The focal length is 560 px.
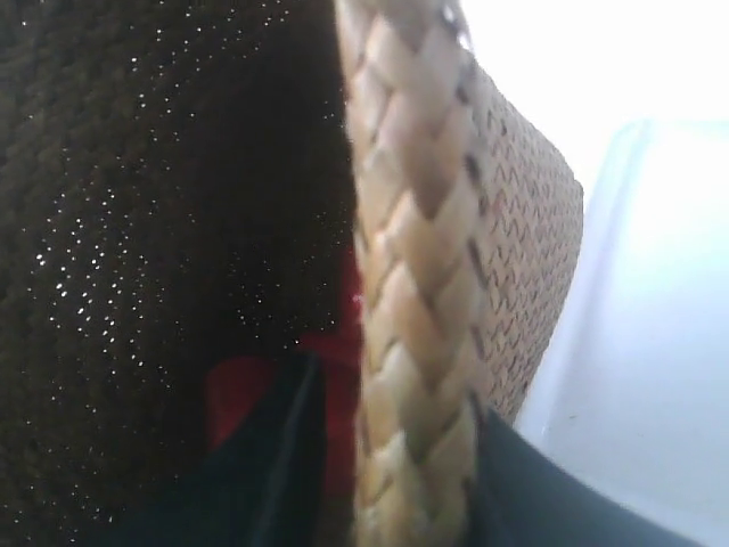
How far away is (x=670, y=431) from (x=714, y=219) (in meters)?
0.138

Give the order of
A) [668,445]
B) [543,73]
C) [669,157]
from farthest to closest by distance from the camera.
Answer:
[543,73]
[669,157]
[668,445]

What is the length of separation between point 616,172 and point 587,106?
0.070 meters

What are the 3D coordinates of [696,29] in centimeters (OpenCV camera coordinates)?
(25.8, -17.2, 43.8)

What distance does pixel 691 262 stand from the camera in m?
0.343

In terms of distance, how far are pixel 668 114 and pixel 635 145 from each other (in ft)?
0.113

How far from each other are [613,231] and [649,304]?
5.6cm

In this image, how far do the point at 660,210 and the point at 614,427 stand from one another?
0.147 m

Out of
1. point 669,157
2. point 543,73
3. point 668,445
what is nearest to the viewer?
point 668,445

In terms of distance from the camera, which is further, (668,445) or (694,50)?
(694,50)

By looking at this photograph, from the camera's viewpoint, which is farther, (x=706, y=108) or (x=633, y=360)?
(x=706, y=108)

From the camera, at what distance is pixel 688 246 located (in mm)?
349

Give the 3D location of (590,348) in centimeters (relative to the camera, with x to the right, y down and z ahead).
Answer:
(13.6, 5.8, 33.8)

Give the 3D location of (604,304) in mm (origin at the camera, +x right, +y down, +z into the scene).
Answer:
(149, 33, 348)

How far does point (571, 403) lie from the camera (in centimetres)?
32.5

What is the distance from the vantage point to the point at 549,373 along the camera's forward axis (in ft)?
1.113

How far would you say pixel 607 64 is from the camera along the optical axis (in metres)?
0.451

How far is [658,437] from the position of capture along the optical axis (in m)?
0.302

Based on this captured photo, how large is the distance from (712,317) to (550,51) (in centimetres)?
26.3

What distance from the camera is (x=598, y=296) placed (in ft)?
1.155

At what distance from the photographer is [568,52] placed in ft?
1.549

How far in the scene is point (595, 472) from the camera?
0.994ft
